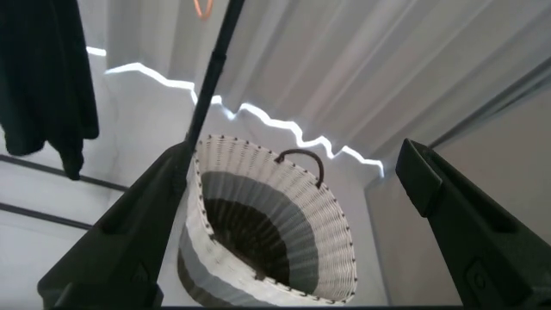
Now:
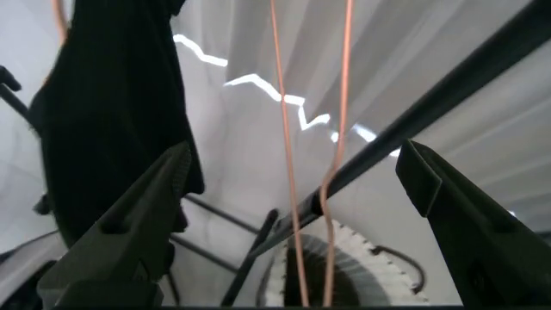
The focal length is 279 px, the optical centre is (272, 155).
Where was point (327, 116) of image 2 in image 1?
[219, 97]
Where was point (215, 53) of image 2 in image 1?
[93, 43]
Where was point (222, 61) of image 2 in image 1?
[101, 51]
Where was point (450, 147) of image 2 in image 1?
[324, 108]
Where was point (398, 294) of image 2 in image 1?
[307, 201]
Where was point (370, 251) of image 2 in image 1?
[277, 163]
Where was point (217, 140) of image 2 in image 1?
[107, 124]
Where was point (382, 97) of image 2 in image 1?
[263, 68]
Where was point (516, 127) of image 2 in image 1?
[363, 79]
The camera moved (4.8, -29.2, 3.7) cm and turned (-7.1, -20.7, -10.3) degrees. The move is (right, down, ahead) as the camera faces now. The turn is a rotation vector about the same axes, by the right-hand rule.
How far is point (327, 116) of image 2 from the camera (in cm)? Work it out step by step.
In image 1: (219, 97)
Lens distortion: small
With the camera's turn undone = (219, 97) rotated by (7.1, 20.7, 10.3) degrees = (335, 60)
Disparity in y = 60 - 116 = -56 px
Pixels from centre = 60 - 155 = -95 px
Depth = (focal length * move down - pixels from centre * move ahead) / disparity = (279 * (-29.2) - (-95) * 3.7) / (-56) = (-8146.8 - (-351.5)) / (-56) = -7795.3 / (-56) = 139.2 cm
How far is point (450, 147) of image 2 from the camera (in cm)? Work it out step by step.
In image 1: (324, 108)
Lens distortion: small
With the camera's turn undone = (324, 108) rotated by (7.1, 20.7, 10.3) degrees = (458, 83)
Disparity in y = 83 - 147 = -64 px
Pixels from centre = 83 - 155 = -72 px
Depth = (focal length * move down - pixels from centre * move ahead) / disparity = (279 * (-29.2) - (-72) * 3.7) / (-64) = (-8146.8 - (-266.4)) / (-64) = -7880.4 / (-64) = 123.1 cm
